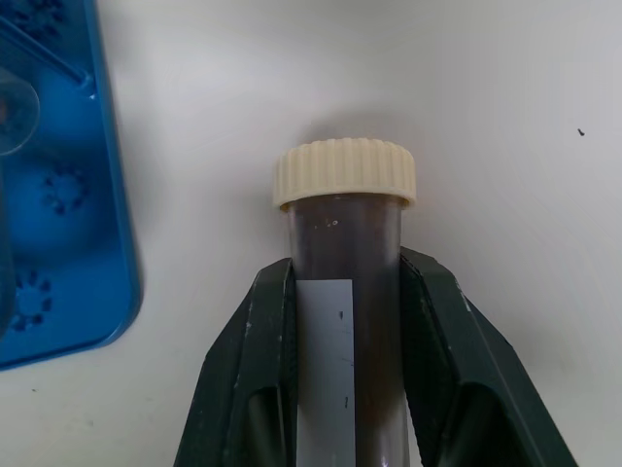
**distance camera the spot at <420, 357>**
72 millimetres.

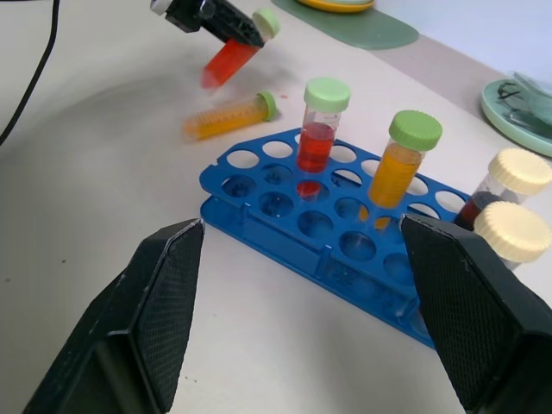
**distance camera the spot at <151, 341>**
62 millimetres.

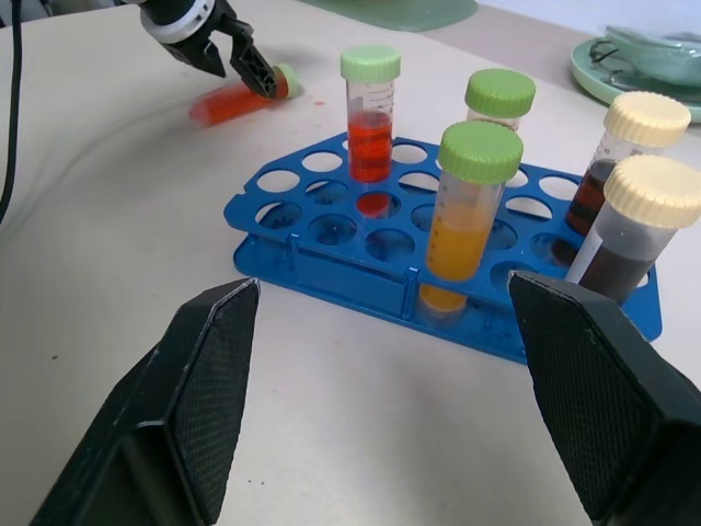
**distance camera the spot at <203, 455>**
66 millimetres.

